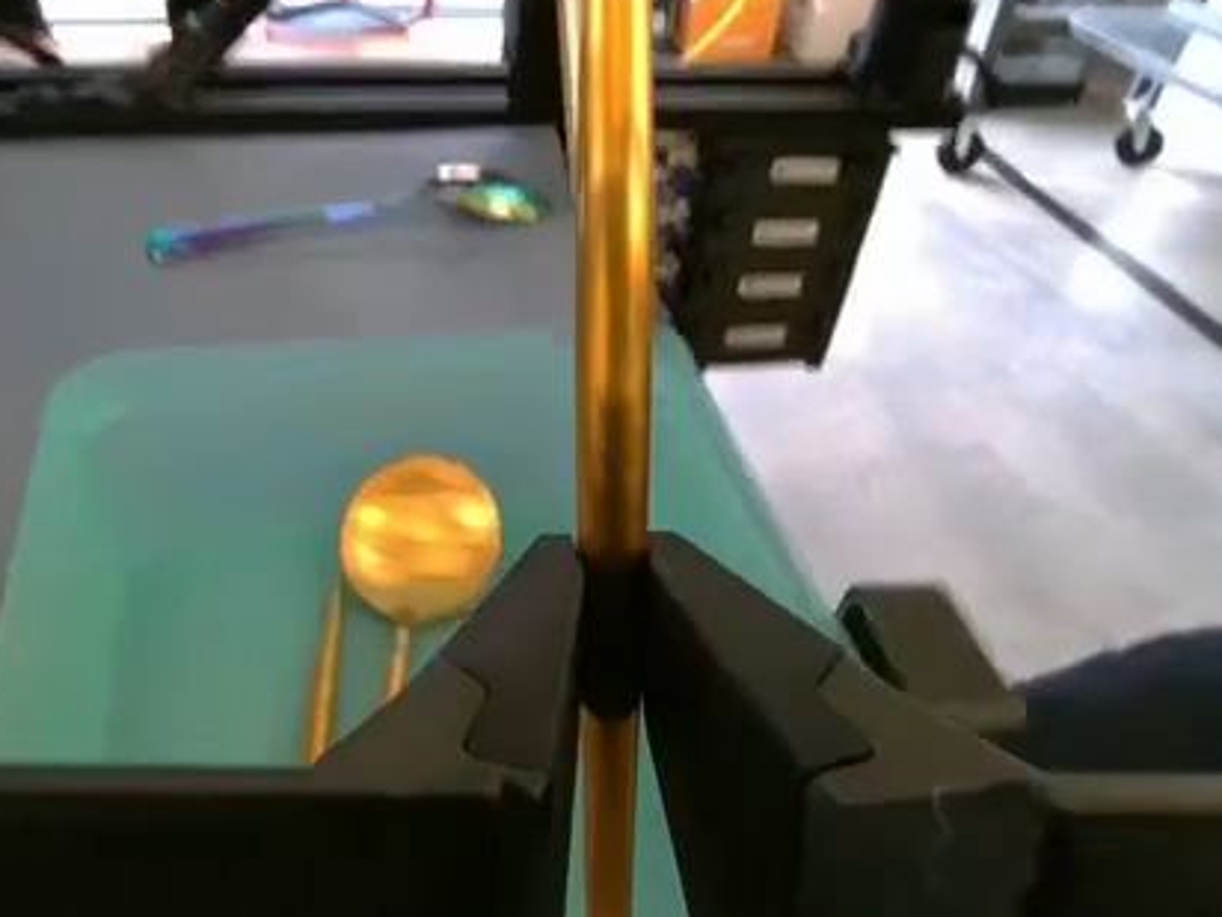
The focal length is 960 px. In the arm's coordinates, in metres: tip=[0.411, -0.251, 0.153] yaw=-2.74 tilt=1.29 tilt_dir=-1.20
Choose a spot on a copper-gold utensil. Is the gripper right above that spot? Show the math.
Copper-gold utensil: at (615, 218)
Spot straight below the gripper: (601, 572)
Gap right in the picture ≈ -0.004 m
Gap up in the picture ≈ 0.008 m
Picture right, in the arm's axes = (cos(yaw), sin(yaw)) = (cos(-2.74), sin(-2.74)) = (-0.920, -0.391)
Picture up, in the arm's axes = (-sin(yaw), cos(yaw)) = (0.391, -0.920)
Move = gap right × picture right + gap up × picture up = -0.004 × (-0.920, -0.391) + 0.008 × (0.391, -0.920) = (0.007, -0.006) m
Goal = tip + move = (0.411, -0.251) + (0.007, -0.006) = (0.418, -0.257) m
Length of the move = √(0.007² + (-0.006)²) = 0.009 m
Lined up (within 0.02 m)? 0.009 < 0.02, so yes
